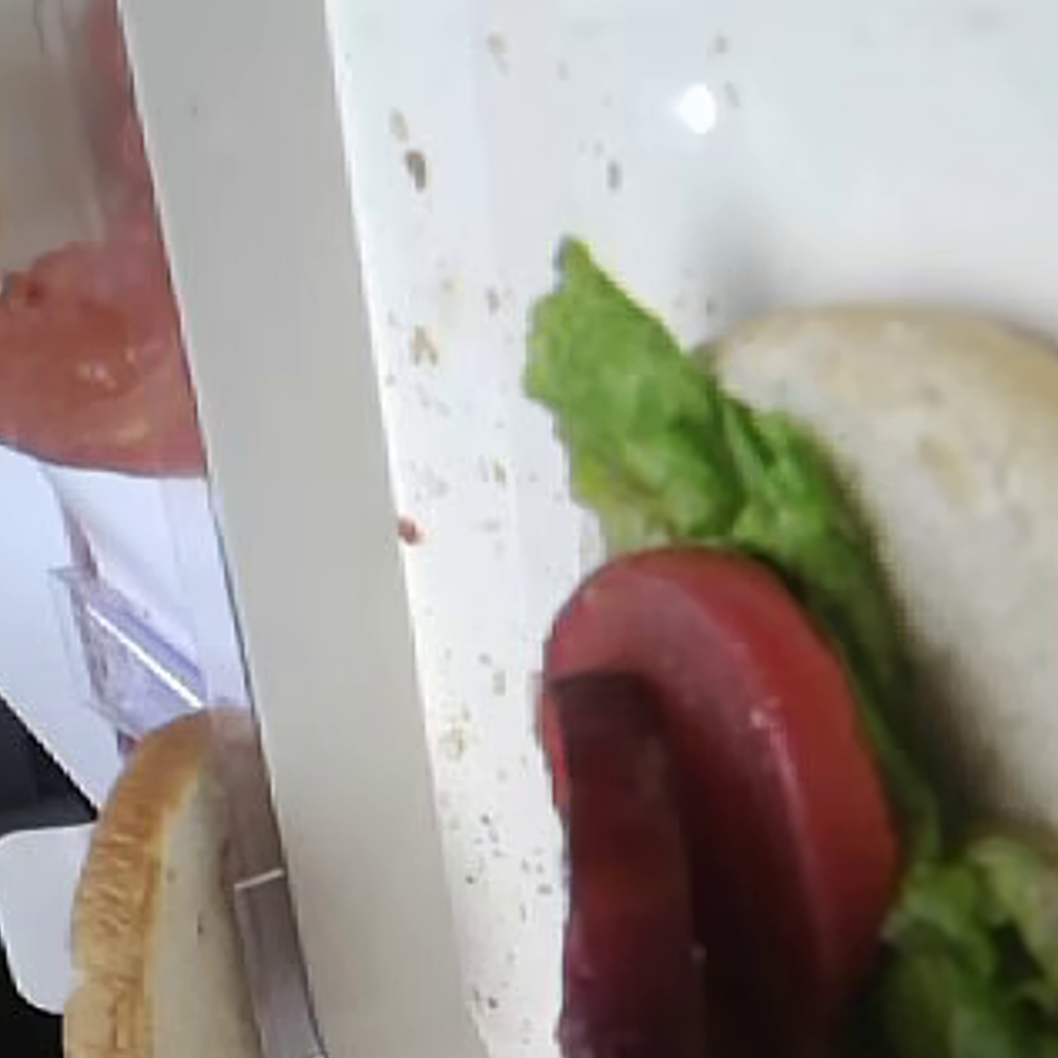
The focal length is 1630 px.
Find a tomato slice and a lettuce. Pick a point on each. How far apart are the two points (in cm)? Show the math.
Tomato slice: at (768, 788), depth ≈ 12.1 cm
Lettuce: at (979, 1002), depth ≈ 12.0 cm
Offset in the image plane ≈ 2.2 cm
Depth offset = 12.1 − 12.0 = 0.1 cm
Total distance = √(offset in the image plane² + depth offset²) = √(2.2² + 0.1²) = 2.2 cm
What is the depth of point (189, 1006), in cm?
25.1
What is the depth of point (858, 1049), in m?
0.126
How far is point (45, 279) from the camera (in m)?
0.237
